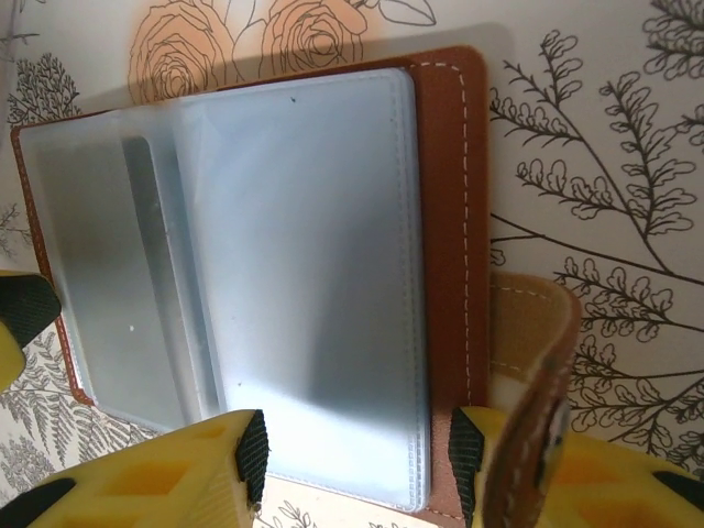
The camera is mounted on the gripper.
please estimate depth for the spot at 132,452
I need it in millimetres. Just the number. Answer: 70
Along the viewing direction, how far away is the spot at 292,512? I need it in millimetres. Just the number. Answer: 132
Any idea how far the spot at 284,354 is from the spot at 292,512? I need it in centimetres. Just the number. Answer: 6.4
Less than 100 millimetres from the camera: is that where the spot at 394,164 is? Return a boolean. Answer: true
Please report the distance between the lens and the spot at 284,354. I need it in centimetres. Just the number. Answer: 10.1
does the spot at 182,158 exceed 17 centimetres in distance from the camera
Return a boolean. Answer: false
